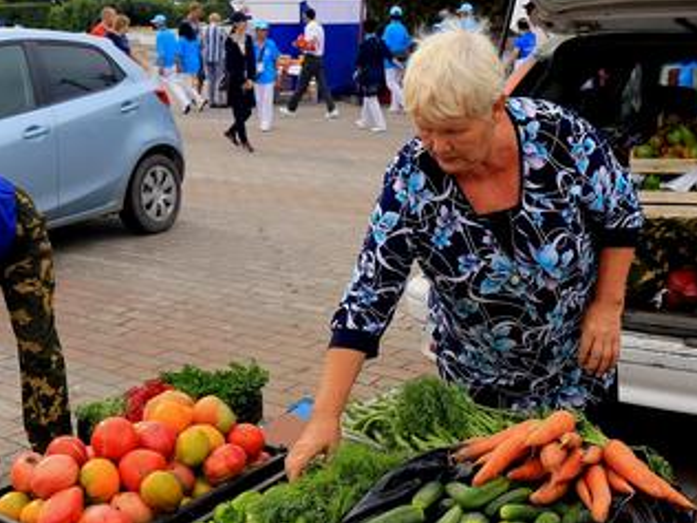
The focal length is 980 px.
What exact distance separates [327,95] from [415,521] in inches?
740

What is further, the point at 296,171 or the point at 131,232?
the point at 296,171

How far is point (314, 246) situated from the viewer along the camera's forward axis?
8.83 meters

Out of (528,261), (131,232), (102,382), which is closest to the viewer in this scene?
(528,261)

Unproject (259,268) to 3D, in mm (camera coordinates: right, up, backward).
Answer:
(-740, -56, -8081)

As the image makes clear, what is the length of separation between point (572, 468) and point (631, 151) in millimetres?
3524

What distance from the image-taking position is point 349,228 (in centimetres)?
956

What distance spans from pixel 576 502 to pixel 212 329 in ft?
14.7

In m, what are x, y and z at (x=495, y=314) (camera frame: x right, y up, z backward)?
(0.41, -0.15, -2.78)

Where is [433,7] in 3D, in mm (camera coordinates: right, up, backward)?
(1941, 5824, -22742)

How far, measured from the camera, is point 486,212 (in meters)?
2.60

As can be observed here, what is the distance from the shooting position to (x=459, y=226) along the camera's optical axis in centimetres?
262

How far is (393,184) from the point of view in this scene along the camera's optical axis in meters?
2.67

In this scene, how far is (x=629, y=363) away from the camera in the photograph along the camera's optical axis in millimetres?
3983

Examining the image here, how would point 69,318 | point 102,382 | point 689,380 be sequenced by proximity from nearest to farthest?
point 689,380, point 102,382, point 69,318

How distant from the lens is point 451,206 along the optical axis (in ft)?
8.57

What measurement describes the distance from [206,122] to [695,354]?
1655cm

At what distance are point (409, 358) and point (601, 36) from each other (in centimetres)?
220

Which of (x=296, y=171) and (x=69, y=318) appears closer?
(x=69, y=318)

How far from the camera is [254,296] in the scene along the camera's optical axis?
725 centimetres

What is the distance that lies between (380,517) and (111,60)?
711 centimetres

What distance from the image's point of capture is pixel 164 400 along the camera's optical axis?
311cm

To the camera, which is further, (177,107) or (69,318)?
(177,107)
